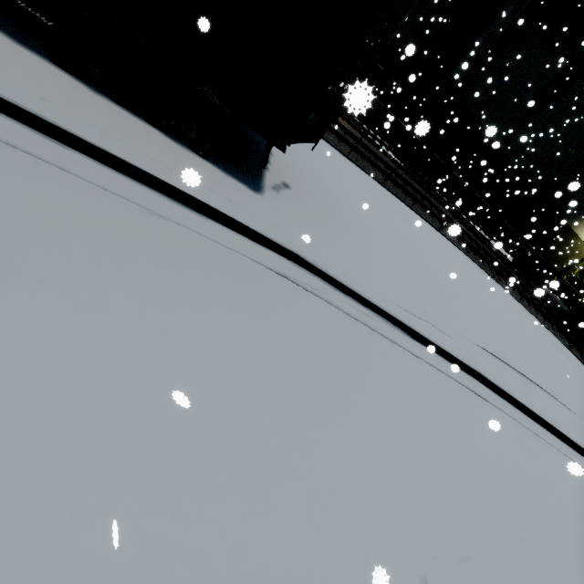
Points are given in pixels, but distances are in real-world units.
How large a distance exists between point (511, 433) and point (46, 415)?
24.9 ft

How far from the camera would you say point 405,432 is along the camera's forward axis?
4.07 metres

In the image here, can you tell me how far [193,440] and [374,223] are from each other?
726 centimetres

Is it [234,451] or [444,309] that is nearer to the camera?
[234,451]

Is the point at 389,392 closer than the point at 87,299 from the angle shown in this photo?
No

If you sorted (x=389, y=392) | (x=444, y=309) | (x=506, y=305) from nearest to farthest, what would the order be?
(x=389, y=392)
(x=444, y=309)
(x=506, y=305)

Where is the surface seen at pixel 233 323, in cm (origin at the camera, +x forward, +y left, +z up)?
(343, 69, -37)

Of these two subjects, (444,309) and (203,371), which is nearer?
(203,371)

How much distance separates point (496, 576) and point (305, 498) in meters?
2.86

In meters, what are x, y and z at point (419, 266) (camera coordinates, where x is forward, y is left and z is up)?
(8.16, -3.56, 0.70)

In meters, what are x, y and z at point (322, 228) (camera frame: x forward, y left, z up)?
(5.89, -0.62, 1.28)

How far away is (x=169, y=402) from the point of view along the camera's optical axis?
8.25 feet

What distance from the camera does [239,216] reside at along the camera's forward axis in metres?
4.32

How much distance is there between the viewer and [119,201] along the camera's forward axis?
139 inches

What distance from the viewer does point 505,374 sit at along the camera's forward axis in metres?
7.00

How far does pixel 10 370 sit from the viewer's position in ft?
6.68

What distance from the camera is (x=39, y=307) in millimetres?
2375

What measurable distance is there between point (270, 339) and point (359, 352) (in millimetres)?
1666

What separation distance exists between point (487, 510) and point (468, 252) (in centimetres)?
1265

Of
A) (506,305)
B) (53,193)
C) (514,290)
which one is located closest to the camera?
(53,193)

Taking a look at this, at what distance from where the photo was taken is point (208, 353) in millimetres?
3020

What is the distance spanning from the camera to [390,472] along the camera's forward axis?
3475 millimetres

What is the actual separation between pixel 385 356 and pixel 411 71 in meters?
23.2
